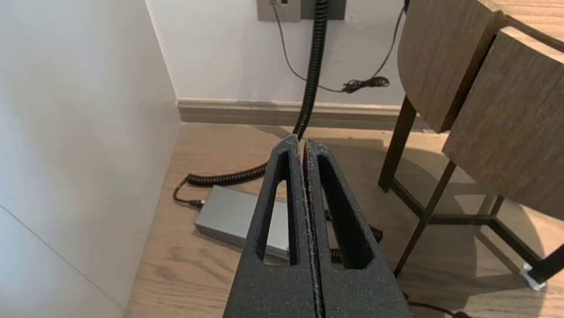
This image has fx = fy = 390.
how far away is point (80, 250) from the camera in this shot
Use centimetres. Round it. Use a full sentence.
In camera coordinates, point (80, 250) has a depth of 56 centimeters.

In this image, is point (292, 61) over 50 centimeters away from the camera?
yes

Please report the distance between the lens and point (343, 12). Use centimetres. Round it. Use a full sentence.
Point (343, 12) lies at roughly 74 centimeters from the camera.

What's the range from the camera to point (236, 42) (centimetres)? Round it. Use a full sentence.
From the lens, point (236, 42) is about 81 centimeters away.

